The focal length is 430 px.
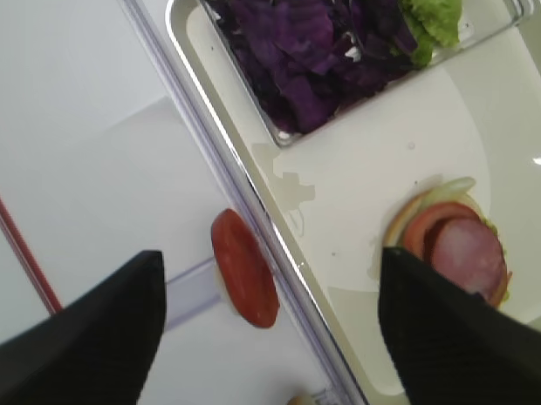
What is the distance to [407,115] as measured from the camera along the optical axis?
13.19 inches

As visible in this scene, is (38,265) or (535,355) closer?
(535,355)

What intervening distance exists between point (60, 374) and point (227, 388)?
1.040 ft

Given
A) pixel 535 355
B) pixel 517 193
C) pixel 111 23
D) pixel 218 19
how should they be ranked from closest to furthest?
1. pixel 535 355
2. pixel 218 19
3. pixel 111 23
4. pixel 517 193

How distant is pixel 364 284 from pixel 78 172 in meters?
0.242

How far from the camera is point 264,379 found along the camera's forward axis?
1.168ft

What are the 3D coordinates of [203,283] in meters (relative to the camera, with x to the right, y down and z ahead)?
(-0.053, 0.065, 0.345)

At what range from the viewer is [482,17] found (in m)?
0.328

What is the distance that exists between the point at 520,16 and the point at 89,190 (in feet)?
1.184

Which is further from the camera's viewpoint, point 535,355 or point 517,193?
point 517,193

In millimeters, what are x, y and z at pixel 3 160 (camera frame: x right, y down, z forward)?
(-204, -32, 329)

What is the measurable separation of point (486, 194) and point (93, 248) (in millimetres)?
314

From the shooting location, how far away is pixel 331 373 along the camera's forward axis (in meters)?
0.355

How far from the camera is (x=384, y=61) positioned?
0.310 metres

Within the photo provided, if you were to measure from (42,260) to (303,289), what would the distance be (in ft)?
0.672

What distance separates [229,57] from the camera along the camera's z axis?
1.063 ft

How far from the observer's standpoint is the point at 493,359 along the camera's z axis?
6.7cm

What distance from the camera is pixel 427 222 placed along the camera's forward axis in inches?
12.32

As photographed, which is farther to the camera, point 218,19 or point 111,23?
point 111,23

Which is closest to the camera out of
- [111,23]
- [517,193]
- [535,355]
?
[535,355]

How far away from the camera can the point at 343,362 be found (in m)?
0.347

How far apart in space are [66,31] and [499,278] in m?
0.371

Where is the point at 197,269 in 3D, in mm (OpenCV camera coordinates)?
(-58, 53, 344)
